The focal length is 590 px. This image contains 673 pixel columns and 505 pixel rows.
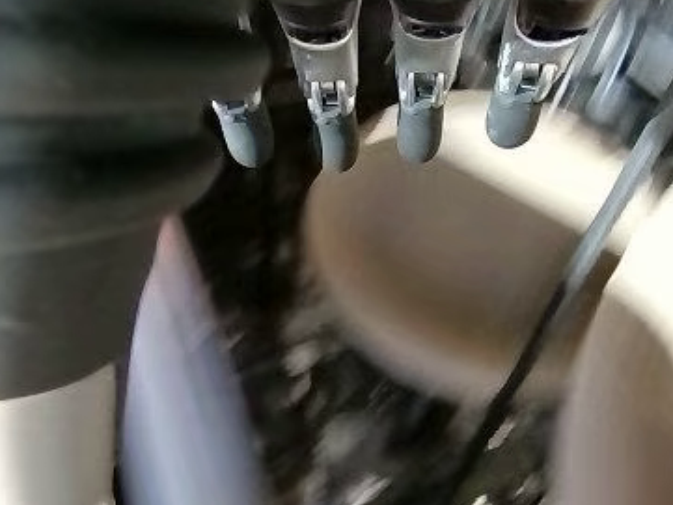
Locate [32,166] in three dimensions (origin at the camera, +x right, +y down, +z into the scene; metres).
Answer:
(-0.024, -0.007, 0.047)

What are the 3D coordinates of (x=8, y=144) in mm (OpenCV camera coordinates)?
(-25, -8, 46)

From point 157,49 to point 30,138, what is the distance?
0.043 feet

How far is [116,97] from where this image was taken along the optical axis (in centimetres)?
5.0

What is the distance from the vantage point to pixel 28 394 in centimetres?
5.8

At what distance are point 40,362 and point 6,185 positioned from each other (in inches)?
0.76

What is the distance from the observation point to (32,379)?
0.188ft

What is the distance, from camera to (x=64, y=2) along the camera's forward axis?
1.80 inches

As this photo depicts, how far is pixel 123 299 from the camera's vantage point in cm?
6.2

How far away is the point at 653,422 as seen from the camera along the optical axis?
19.4cm

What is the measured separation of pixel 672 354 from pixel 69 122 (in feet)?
0.68

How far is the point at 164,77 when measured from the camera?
5.3 cm

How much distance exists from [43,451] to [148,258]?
0.02 meters

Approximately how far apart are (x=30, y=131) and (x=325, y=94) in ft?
0.44

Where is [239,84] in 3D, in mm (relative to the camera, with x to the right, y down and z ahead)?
(-10, -17, 63)

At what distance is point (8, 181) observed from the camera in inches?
1.83

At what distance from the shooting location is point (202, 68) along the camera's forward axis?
5.7cm
